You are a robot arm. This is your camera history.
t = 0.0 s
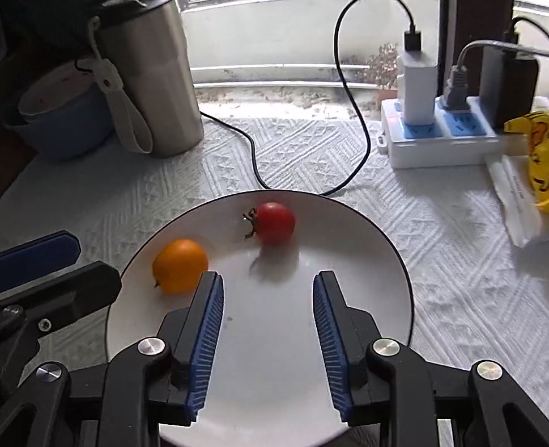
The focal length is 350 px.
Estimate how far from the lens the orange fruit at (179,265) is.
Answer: around 8.3 in
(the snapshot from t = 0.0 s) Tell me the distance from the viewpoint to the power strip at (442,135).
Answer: around 10.0 in
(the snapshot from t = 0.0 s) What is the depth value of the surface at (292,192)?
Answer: around 9.4 in
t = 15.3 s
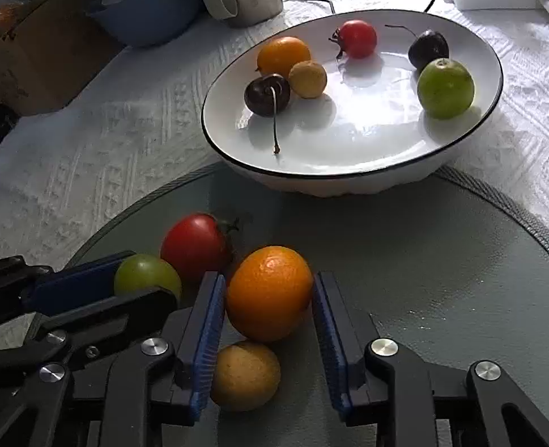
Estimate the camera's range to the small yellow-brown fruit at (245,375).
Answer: around 4.3 in
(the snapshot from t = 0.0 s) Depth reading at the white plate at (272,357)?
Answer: around 7.5 in
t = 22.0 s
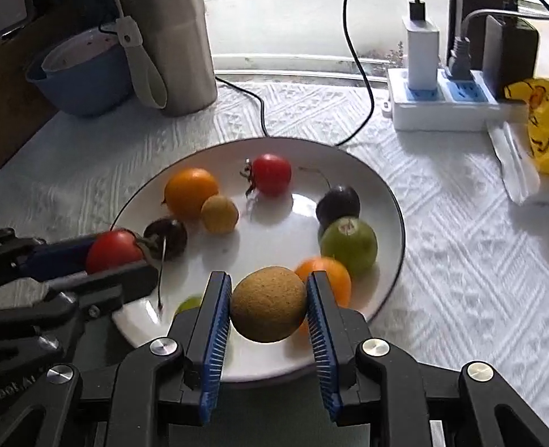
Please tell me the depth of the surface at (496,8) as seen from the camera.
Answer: around 9.9 in
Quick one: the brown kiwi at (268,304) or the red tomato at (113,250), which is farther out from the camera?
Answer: the red tomato
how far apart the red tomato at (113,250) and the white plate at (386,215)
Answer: around 5.7 in
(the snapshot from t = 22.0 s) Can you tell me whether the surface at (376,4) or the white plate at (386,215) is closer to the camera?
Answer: the white plate at (386,215)
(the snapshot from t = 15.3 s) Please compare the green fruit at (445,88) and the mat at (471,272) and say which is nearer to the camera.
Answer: the mat
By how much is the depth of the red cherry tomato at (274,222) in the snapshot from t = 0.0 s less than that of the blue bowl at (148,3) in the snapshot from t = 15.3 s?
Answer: 3.5 in
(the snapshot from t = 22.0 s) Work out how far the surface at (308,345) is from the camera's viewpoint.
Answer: around 6.3 in
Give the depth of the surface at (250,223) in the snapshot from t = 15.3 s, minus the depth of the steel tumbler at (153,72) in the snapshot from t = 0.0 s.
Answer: -3.5 in
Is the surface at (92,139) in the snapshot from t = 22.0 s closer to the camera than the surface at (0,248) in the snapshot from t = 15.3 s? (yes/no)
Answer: no
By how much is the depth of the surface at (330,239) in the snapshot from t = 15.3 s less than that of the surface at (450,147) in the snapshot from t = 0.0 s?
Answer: 3.8 in
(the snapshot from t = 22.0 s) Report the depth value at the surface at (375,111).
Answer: around 11.9 in
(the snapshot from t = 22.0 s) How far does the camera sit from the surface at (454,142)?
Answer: around 10.0 in
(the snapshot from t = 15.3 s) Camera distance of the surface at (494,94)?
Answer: around 5.1 in
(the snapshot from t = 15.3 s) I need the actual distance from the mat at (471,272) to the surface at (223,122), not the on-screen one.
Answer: around 6.1 in
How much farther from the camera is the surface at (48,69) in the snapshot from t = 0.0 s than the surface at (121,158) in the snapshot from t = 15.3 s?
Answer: 4.7 in
